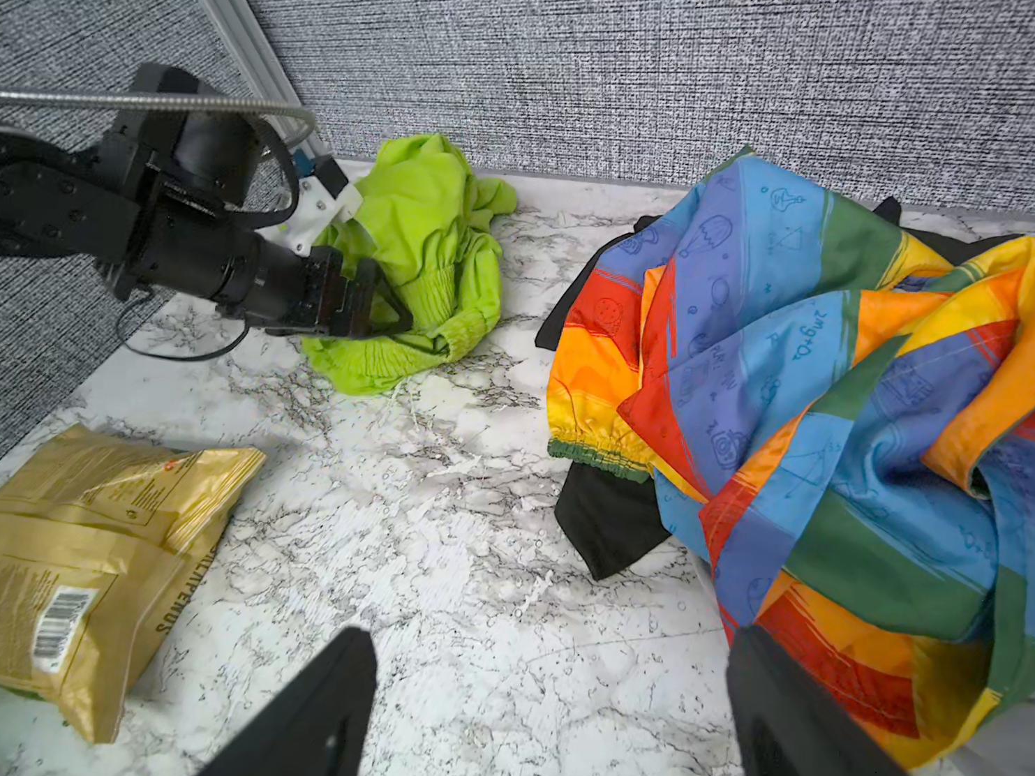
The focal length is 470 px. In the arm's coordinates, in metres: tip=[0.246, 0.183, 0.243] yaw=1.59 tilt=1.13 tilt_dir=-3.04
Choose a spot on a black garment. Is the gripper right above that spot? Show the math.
Black garment: pixel (598, 521)
Where the gripper would land: (614, 733)
Error right in the image ≈ -0.002 m
Error up in the image ≈ 0.119 m
Image right, in the arm's axes = (cos(yaw), sin(yaw)) = (cos(1.59), sin(1.59)) = (-0.019, 1.000)
Image up, in the arm's axes = (-sin(yaw), cos(yaw)) = (-1.000, -0.019)
Move = error right × image right + error up × image up = -0.002 × (-0.019, 1.000) + 0.119 × (-1.000, -0.019) = (-0.119, -0.004) m
Target = tip + move = (0.246, 0.183) + (-0.119, -0.004) = (0.127, 0.179) m
Distance to move = √((-0.119)² + (-0.004)²) = 0.119 m
Lined up (within 0.02 m)? 0.119 ≥ 0.02, so no
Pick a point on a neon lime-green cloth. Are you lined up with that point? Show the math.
Neon lime-green cloth: pixel (423, 225)
Where the gripper would land: (614, 733)
Error right in the image ≈ -0.143 m
Error up in the image ≈ 0.368 m
Image right, in the arm's axes = (cos(yaw), sin(yaw)) = (cos(1.59), sin(1.59)) = (-0.019, 1.000)
Image up, in the arm's axes = (-sin(yaw), cos(yaw)) = (-1.000, -0.019)
Move = error right × image right + error up × image up = -0.143 × (-0.019, 1.000) + 0.368 × (-1.000, -0.019) = (-0.365, -0.150) m
Target = tip + move = (0.246, 0.183) + (-0.365, -0.150) = (-0.119, 0.033) m
Distance to move = √((-0.365)² + (-0.150)²) = 0.395 m
Lined up (within 0.02 m)? 0.395 ≥ 0.02, so no
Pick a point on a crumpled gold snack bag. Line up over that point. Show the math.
Crumpled gold snack bag: pixel (85, 566)
Where the gripper would land: (614, 733)
Error right in the image ≈ -0.350 m
Error up in the image ≈ 0.089 m
Image right, in the arm's axes = (cos(yaw), sin(yaw)) = (cos(1.59), sin(1.59)) = (-0.019, 1.000)
Image up, in the arm's axes = (-sin(yaw), cos(yaw)) = (-1.000, -0.019)
Move = error right × image right + error up × image up = -0.350 × (-0.019, 1.000) + 0.089 × (-1.000, -0.019) = (-0.082, -0.352) m
Target = tip + move = (0.246, 0.183) + (-0.082, -0.352) = (0.164, -0.169) m
Distance to move = √((-0.082)² + (-0.352)²) = 0.361 m
Lined up to begin with (within 0.02 m)? 0.361 ≥ 0.02, so no
